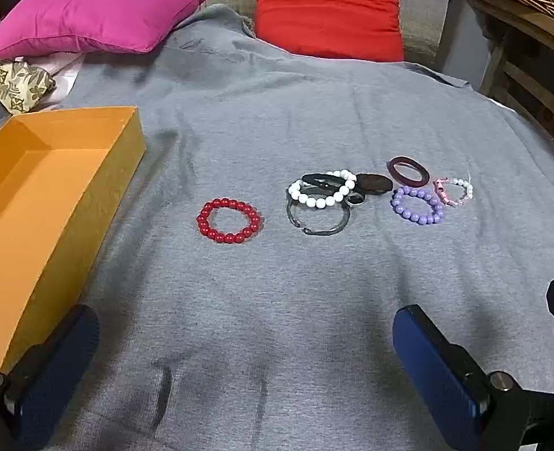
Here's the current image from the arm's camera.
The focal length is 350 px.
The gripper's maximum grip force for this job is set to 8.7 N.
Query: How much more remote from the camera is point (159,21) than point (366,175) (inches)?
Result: ~4.3 inches
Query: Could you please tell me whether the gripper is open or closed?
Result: It is open.
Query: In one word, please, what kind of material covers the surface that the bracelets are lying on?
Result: Fabric
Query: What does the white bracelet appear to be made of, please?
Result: Round beads
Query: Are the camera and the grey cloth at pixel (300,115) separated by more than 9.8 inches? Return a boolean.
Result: true
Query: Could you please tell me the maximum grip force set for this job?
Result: The maximum grip force for this job is set to 8.7 N.
